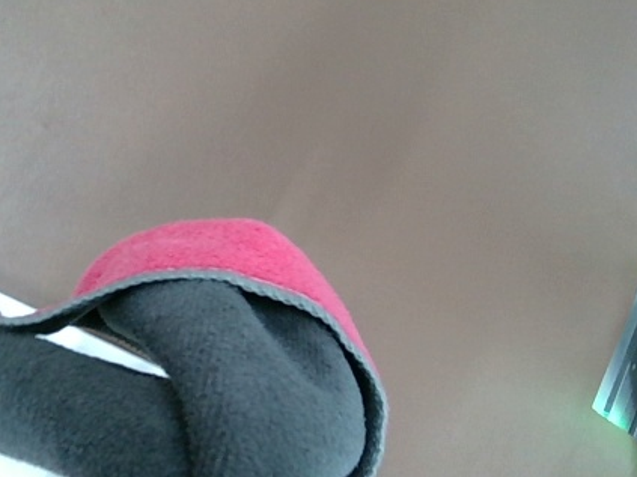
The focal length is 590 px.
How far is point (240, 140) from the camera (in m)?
0.381
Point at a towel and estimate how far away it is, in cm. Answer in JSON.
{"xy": [244, 449], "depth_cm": 11.0}
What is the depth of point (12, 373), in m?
0.131
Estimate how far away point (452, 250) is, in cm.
44.3
